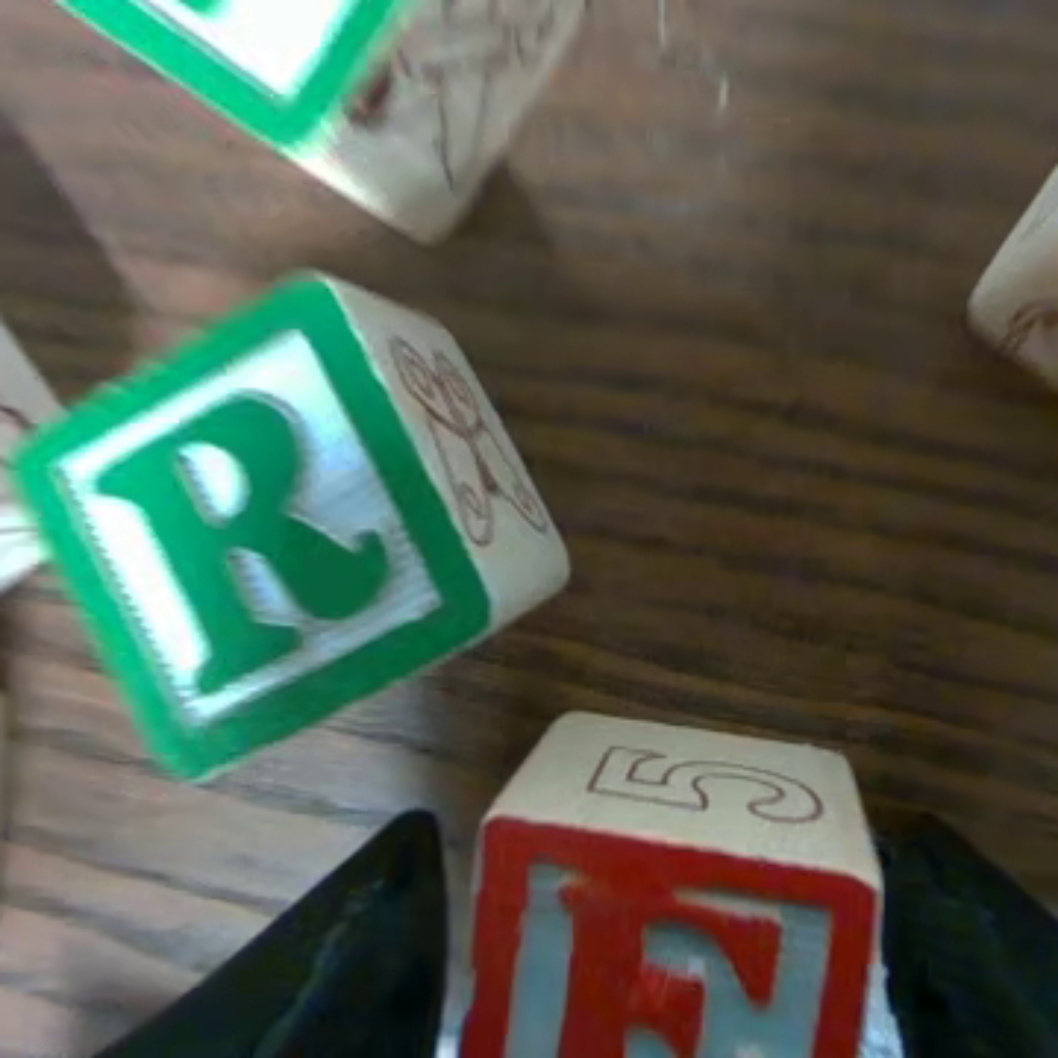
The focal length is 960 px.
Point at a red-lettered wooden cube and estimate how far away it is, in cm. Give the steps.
Pixel: (680, 862)
Endpoints: (480, 881), (878, 917)
Size in pixels = √((878 − 480)² + (917 − 881)²) = 400 px
Real size ≈ 2.9 cm
Distance = focal length × real size / size in pixels = 960 × 2.9 / 400 = 7.0 cm
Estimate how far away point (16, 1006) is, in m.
0.109
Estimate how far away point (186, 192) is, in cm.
10.0
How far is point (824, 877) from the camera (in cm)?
6.8
